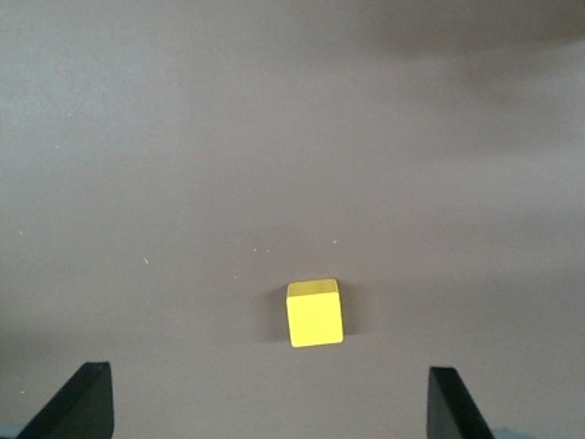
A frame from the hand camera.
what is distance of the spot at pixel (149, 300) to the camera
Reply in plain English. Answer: The camera is 56.1 cm from the spot at pixel (149, 300).
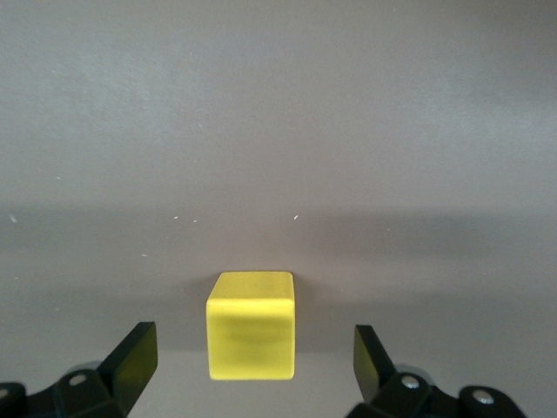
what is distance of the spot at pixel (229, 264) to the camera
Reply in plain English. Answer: The camera is 23.2 cm from the spot at pixel (229, 264).
